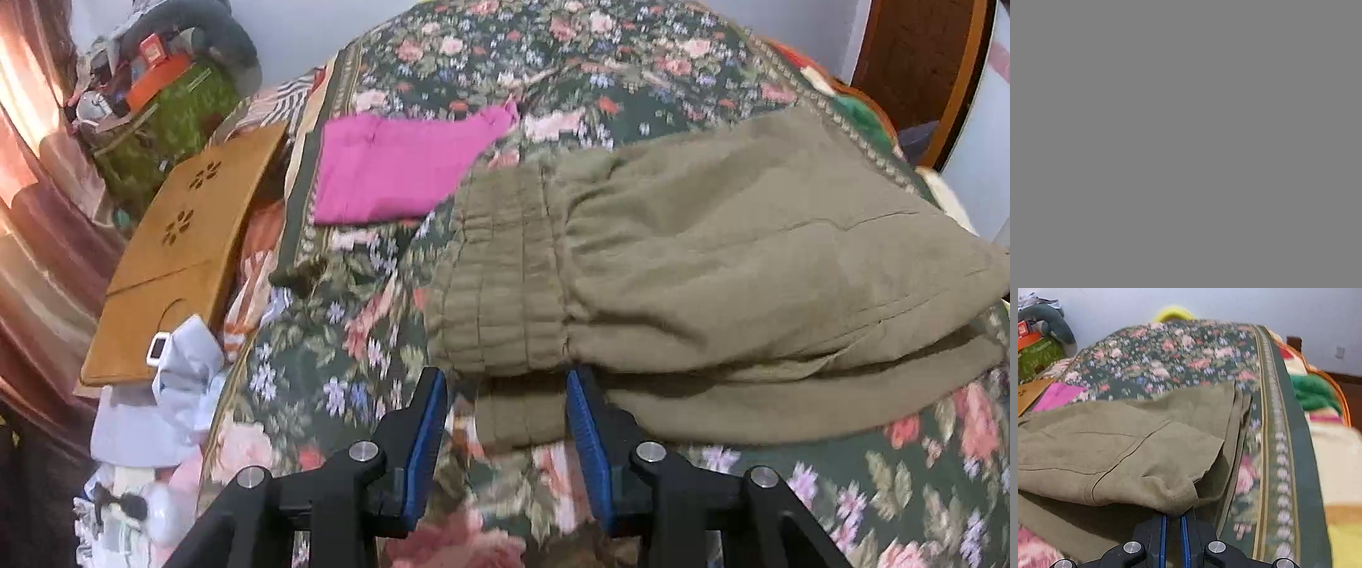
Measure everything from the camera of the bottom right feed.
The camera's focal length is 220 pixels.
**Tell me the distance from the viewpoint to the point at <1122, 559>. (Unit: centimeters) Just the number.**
6.3

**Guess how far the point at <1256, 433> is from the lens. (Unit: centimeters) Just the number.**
28.1

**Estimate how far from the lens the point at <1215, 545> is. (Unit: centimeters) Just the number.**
7.4

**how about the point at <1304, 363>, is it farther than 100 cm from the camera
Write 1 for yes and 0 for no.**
0

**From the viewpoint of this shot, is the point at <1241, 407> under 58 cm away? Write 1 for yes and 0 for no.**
1

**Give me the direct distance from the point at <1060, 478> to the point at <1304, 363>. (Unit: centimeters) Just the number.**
51.4

